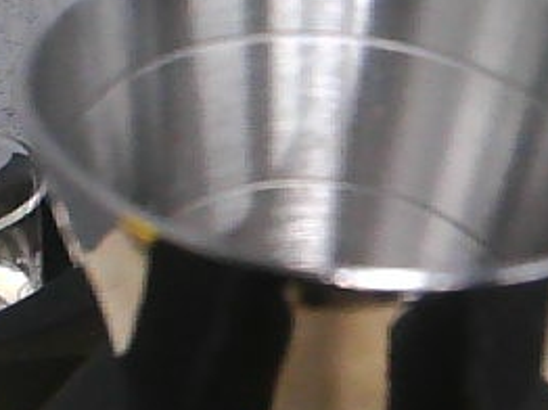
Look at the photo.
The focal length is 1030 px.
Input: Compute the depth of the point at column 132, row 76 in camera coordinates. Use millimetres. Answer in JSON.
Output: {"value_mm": 87}
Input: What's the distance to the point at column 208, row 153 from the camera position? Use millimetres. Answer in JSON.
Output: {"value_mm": 96}
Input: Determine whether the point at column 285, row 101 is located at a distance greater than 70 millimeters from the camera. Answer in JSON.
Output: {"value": true}
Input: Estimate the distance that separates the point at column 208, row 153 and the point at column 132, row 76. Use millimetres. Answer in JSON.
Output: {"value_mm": 12}
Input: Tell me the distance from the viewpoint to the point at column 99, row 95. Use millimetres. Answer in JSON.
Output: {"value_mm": 83}
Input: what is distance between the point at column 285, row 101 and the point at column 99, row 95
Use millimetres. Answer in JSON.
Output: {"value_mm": 20}
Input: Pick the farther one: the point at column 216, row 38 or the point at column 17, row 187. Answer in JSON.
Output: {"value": "point at column 17, row 187"}
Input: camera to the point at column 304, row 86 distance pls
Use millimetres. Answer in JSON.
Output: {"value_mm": 96}
